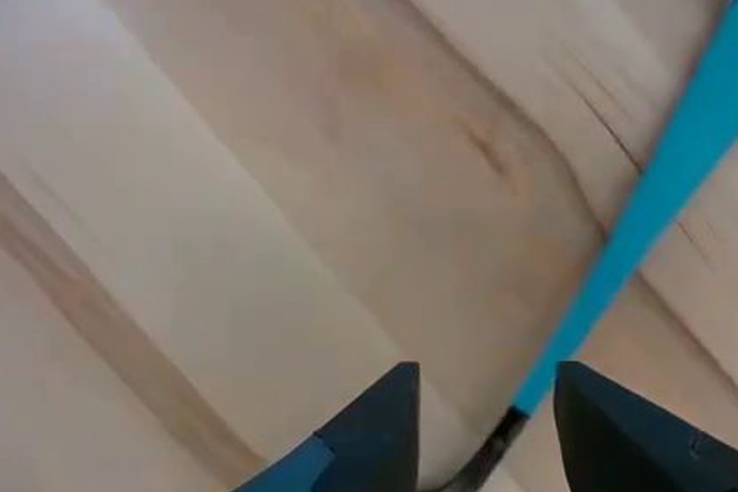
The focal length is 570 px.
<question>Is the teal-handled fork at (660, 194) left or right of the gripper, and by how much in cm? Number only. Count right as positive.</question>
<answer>3.8</answer>
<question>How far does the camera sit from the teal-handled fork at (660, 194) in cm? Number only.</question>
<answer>13.0</answer>
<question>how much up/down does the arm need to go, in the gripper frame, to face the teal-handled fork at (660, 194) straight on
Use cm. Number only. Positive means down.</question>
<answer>-3.1</answer>
